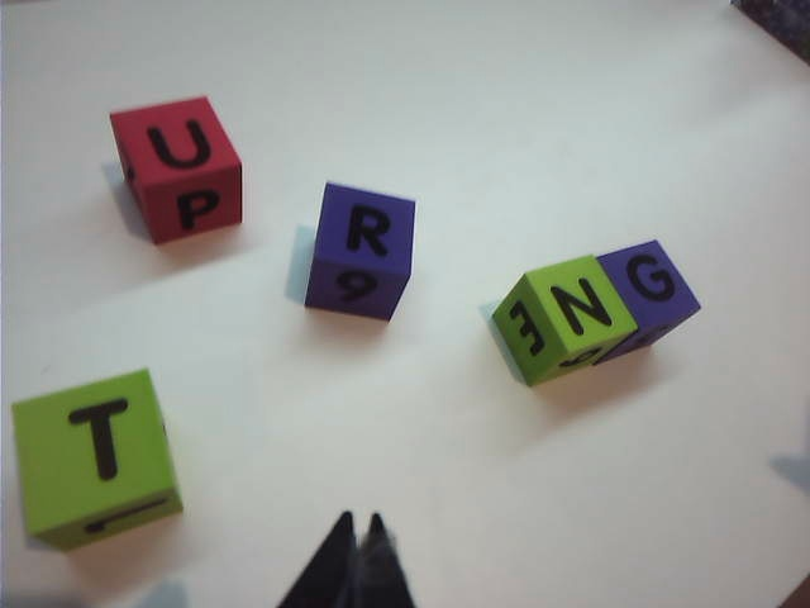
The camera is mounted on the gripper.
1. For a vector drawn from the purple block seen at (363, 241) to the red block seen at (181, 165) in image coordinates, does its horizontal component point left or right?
Left.
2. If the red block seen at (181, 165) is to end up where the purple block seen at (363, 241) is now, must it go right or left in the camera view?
Right.
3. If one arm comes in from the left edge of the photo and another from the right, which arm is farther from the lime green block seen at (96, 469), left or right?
Right.
